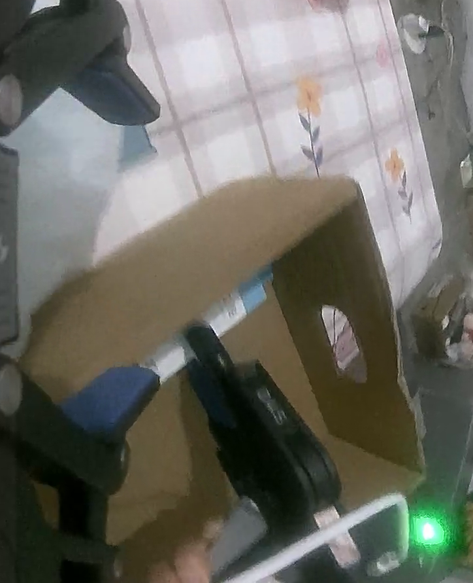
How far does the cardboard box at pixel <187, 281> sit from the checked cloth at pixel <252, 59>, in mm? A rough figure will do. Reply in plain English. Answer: Measured point to point, the checked cloth at pixel <252, 59> and the cardboard box at pixel <187, 281> are 214 mm apart.
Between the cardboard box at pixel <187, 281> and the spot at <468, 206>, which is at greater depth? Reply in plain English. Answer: Between the cardboard box at pixel <187, 281> and the spot at <468, 206>, the greater distance from the camera belongs to the spot at <468, 206>.
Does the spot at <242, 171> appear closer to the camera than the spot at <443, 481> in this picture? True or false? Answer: true
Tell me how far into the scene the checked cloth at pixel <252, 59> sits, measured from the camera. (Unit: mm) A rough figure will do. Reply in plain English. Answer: From the viewpoint of this photo, the checked cloth at pixel <252, 59> is 345 mm away.
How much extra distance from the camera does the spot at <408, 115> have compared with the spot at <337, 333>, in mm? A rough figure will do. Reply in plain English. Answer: From the camera, the spot at <408, 115> is more distant than the spot at <337, 333> by 125 mm.
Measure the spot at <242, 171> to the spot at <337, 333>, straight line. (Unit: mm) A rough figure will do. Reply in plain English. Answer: The spot at <242, 171> and the spot at <337, 333> are 141 mm apart.
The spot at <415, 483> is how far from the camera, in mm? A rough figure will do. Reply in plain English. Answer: From the viewpoint of this photo, the spot at <415, 483> is 379 mm away.
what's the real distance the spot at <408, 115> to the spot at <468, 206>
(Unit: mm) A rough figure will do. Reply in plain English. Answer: Measured in 3D, the distance from the spot at <408, 115> to the spot at <468, 206> is 1216 mm.
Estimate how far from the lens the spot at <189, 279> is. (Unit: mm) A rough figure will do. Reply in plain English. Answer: Seen from the camera, the spot at <189, 279> lies at a depth of 225 mm.
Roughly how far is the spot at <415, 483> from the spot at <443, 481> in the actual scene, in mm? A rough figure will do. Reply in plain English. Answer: The Euclidean distance from the spot at <415, 483> to the spot at <443, 481> measures 679 mm.
